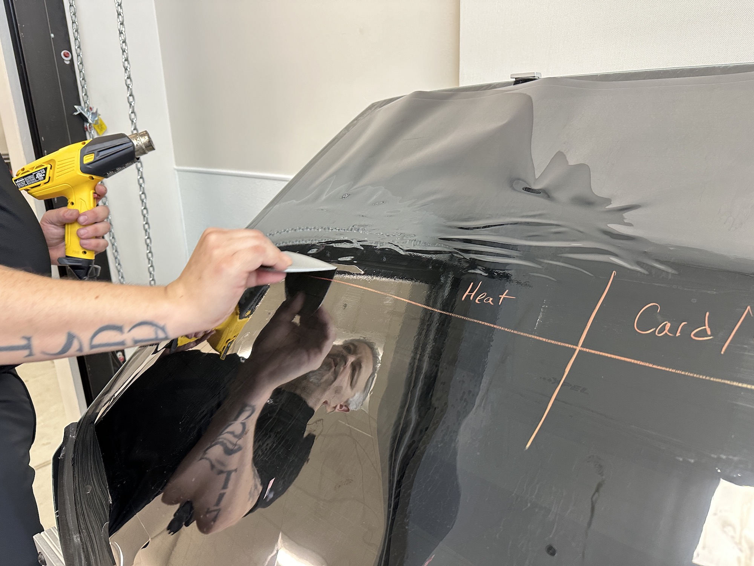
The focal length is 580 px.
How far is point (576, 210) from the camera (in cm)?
48.4
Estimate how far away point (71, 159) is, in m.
0.856
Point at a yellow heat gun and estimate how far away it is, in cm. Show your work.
Position in the image: (80, 182)
Opposite edges: (58, 262), (103, 136)
Apparent span = √((103 − 58)² + (262 − 136)²) = 134 px
Real span ≈ 20.0 cm
Distance = focal length × real span ÷ apparent span = 580 × 20.0 ÷ 134 = 86.6 cm
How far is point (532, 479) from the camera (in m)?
0.371
